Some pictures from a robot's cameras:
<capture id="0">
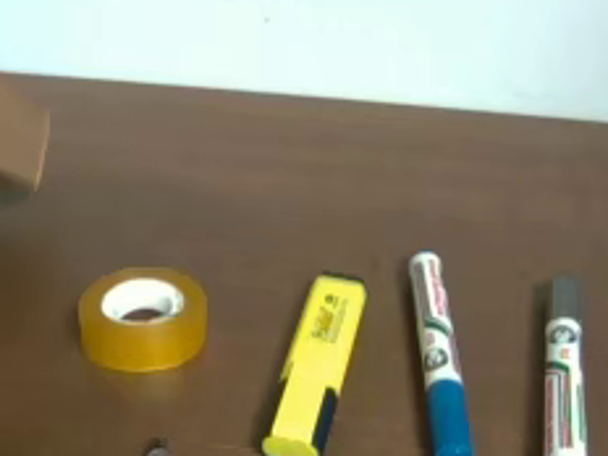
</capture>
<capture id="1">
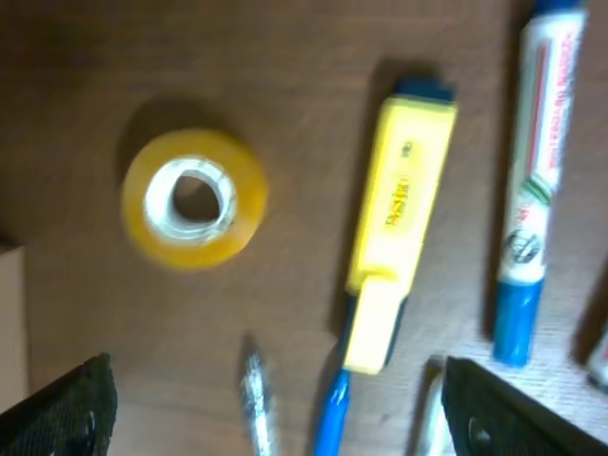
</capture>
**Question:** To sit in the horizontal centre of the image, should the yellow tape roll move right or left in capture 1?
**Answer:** Right

